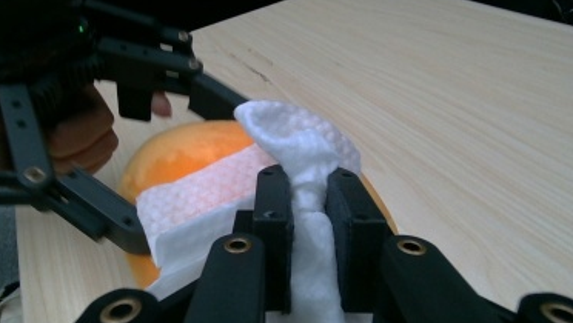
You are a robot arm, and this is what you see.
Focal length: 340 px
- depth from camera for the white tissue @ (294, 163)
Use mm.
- 106 millimeters
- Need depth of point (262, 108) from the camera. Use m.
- 0.124 meters
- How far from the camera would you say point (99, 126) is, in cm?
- 18.7 centimeters
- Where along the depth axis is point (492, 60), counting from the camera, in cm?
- 37.1 centimeters
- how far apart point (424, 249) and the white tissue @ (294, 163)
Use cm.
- 4.8 centimeters
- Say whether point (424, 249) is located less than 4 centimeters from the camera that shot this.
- no
